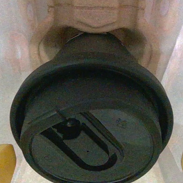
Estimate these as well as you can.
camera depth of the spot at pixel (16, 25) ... 0.178 metres
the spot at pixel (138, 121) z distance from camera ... 0.087 metres
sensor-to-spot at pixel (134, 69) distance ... 0.089 metres
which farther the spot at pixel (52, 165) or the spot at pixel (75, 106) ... the spot at pixel (52, 165)
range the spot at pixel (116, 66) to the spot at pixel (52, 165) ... 0.067 metres
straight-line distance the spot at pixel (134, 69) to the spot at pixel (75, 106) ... 0.033 metres
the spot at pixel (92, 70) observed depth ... 0.091 metres
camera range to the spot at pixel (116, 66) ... 0.089 metres
